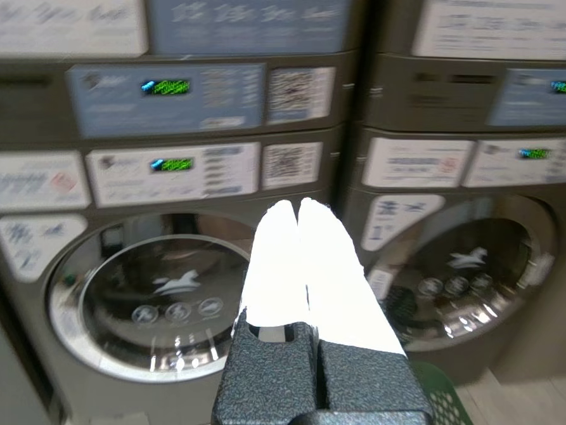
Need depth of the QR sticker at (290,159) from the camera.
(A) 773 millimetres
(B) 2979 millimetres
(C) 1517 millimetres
A
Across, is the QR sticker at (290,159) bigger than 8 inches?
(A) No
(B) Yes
A
